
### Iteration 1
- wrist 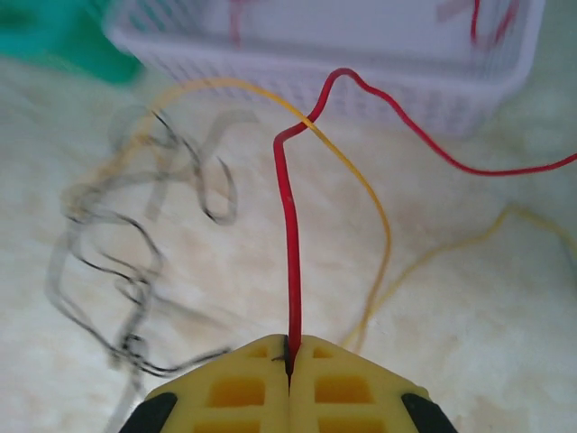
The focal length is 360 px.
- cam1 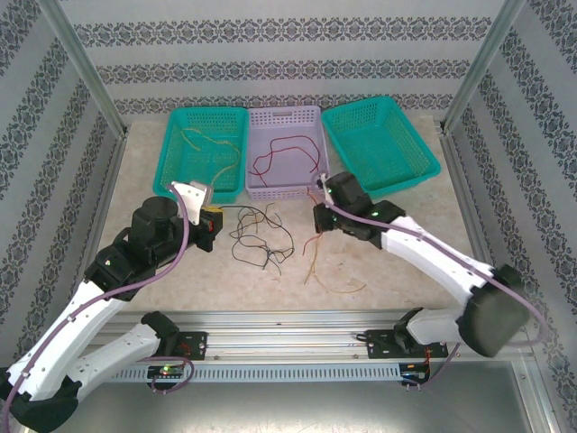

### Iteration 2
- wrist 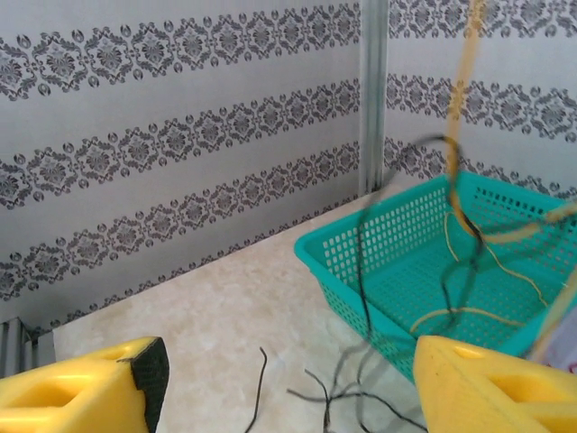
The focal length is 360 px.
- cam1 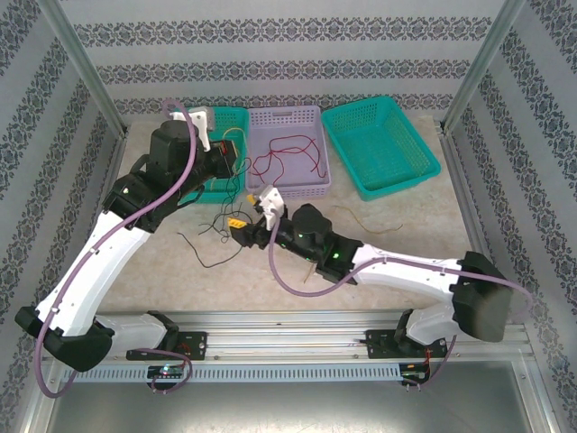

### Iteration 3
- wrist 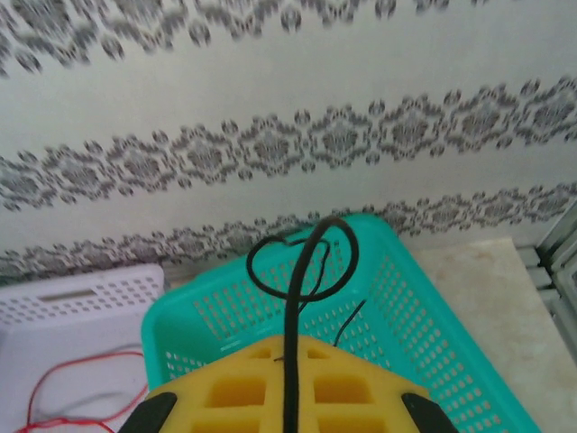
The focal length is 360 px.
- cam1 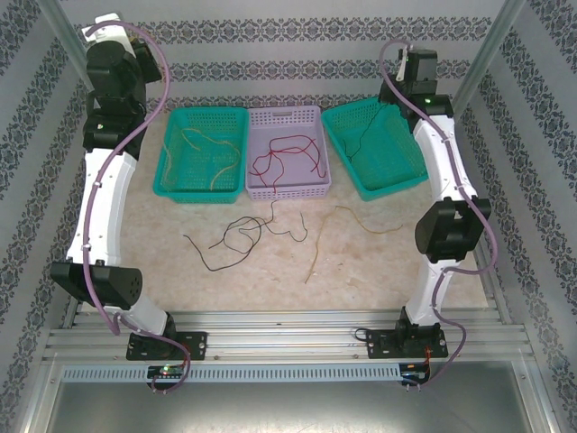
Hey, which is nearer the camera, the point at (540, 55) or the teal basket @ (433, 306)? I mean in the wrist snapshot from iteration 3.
the point at (540, 55)
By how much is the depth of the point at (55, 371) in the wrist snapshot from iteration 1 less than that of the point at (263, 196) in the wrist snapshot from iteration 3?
8.4 cm
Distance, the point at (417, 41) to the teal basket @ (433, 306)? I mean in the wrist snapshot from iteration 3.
21.4 cm
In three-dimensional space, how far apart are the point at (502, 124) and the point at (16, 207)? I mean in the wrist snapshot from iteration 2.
73.7 cm
